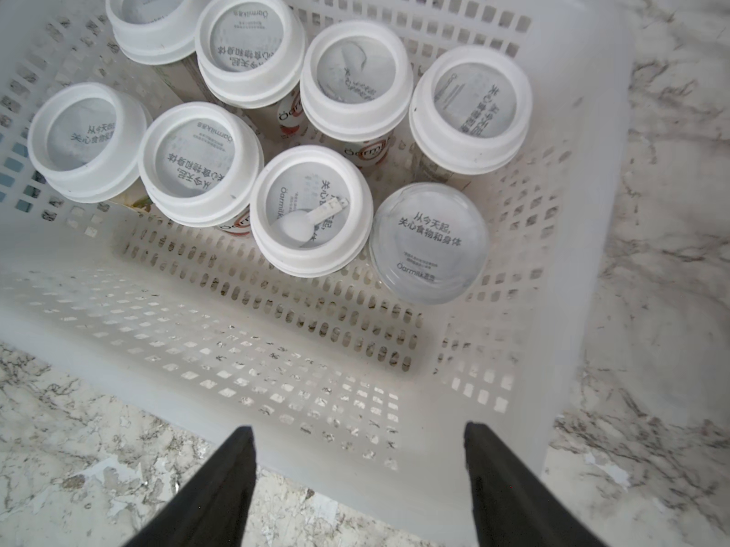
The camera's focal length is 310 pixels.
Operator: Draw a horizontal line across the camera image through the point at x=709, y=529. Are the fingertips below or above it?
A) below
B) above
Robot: B)
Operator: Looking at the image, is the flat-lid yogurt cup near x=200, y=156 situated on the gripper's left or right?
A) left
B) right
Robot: A)
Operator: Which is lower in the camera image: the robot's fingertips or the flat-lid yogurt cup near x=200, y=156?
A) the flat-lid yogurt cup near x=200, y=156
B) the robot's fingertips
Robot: B)
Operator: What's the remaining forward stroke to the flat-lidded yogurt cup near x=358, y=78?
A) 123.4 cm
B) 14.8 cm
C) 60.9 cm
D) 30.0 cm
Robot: B)
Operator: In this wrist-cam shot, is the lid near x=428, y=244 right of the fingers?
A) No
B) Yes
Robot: B)
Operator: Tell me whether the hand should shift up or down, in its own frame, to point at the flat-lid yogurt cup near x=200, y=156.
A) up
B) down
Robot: A)
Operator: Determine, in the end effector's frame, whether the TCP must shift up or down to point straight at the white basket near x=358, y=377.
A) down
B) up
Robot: A)
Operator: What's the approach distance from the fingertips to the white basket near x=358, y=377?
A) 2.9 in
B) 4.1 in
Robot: B)
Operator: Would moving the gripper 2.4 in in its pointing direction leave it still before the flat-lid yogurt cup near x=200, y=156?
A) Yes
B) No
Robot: A)
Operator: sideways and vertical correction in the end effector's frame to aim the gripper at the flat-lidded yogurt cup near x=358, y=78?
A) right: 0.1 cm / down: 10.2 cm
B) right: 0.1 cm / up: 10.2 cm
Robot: B)
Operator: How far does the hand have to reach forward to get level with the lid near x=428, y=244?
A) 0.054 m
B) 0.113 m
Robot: B)
